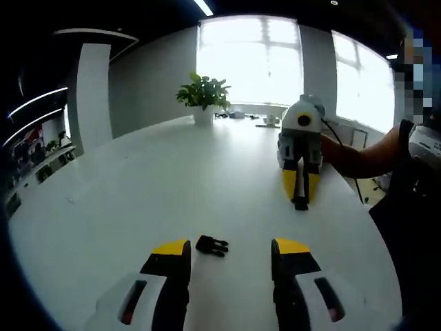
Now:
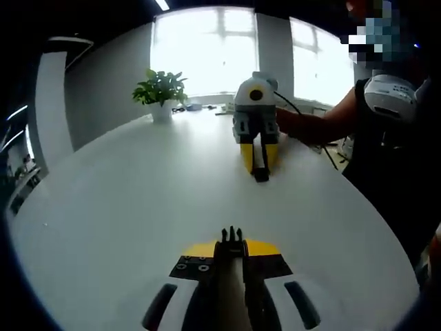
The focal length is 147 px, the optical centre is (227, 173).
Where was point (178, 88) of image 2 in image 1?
[222, 95]
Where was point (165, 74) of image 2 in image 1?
[209, 80]
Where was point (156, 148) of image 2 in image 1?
[194, 152]
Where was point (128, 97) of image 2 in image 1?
[171, 97]
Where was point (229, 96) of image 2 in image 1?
[271, 107]
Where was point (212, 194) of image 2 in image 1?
[241, 209]
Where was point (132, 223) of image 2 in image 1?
[158, 221]
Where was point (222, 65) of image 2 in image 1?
[267, 75]
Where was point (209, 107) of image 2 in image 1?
[251, 117]
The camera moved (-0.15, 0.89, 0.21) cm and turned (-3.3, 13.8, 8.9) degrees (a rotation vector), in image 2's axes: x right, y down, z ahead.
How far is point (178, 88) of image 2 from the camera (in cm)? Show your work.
In image 1: (222, 95)
Lens distortion: too large to triangulate
Estimated depth ≈ 76.6 cm
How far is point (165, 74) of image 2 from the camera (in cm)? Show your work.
In image 1: (209, 80)
Lens distortion: too large to triangulate
Estimated depth ≈ 74.5 cm
